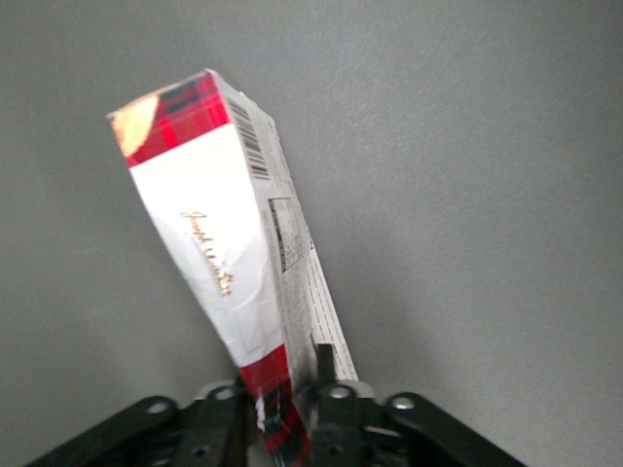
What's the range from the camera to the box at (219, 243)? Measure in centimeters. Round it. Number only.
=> 11
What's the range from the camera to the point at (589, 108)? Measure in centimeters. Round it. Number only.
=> 18
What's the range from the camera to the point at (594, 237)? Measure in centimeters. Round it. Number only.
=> 19
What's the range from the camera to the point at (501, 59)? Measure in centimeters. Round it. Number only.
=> 18
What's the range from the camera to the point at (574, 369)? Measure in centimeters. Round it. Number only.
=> 19
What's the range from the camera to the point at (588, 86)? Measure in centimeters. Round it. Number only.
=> 18
